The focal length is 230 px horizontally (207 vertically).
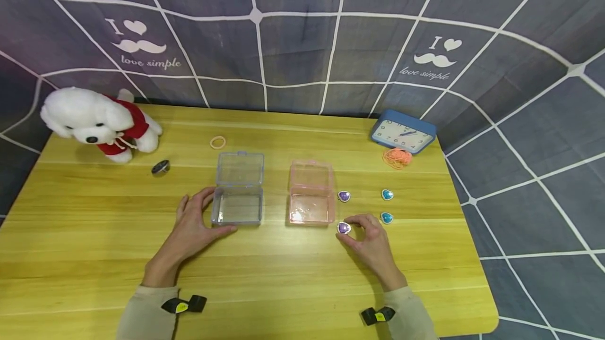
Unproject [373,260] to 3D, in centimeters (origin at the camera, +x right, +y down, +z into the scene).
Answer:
(12.9, 19.5, 44.0)

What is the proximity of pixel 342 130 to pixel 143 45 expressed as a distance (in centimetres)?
48.8

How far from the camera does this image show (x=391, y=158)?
0.62 metres

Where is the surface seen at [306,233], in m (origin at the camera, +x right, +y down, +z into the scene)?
(-0.001, 0.156, 0.505)

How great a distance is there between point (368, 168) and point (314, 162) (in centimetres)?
15.1

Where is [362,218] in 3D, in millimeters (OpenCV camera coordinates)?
(123, 117, 501)

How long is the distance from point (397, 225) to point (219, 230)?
39.7cm

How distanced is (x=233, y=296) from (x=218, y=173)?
0.27 m

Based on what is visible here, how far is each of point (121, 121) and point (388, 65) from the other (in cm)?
57.6

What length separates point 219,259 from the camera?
0.45 metres

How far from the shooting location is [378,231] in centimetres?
46.0

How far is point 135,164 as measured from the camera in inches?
20.04

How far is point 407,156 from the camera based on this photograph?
24.03 inches

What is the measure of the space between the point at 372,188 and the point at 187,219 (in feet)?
1.39

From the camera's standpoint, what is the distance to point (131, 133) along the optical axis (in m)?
0.47

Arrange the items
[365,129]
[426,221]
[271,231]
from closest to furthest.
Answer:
[271,231] → [426,221] → [365,129]

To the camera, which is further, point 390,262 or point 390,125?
point 390,125

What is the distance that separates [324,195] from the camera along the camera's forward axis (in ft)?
1.79

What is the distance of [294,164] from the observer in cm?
56.0

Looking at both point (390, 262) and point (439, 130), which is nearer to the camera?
point (390, 262)

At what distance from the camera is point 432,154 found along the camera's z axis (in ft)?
2.17

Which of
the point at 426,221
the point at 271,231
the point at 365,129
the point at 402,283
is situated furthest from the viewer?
the point at 365,129

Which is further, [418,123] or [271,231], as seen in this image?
[418,123]
